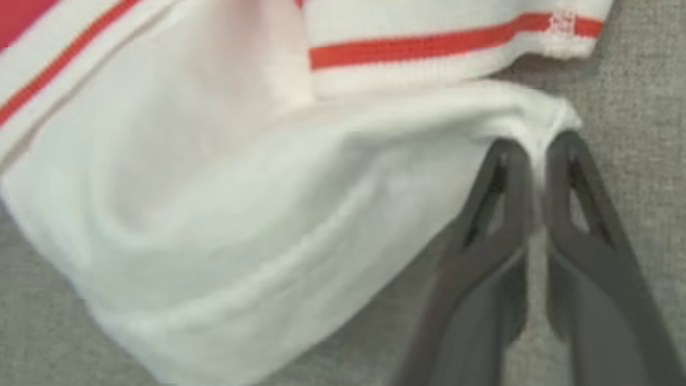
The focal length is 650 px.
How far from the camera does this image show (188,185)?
0.118m

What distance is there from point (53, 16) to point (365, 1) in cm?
6.4

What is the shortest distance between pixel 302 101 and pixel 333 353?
0.061 metres

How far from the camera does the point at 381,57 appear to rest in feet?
0.369

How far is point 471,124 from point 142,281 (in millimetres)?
60

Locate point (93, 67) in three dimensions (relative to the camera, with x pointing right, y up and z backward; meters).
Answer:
(-0.045, 0.024, -0.132)

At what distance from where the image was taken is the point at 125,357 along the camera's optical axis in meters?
0.185

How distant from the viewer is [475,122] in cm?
10.5

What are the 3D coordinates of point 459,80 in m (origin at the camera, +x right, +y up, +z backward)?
(0.020, 0.020, -0.112)

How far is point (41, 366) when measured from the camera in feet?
0.658

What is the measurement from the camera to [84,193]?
125mm

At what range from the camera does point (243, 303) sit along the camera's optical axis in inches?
4.58

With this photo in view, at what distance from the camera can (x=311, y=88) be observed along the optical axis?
0.399 ft

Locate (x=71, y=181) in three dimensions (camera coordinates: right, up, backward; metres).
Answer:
(-0.046, 0.003, -0.128)

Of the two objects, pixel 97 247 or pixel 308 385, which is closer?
pixel 97 247

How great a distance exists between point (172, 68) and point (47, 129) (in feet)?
0.092

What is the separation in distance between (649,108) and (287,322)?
7.8 cm

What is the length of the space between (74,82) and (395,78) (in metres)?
0.061

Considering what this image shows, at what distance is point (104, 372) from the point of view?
0.189m
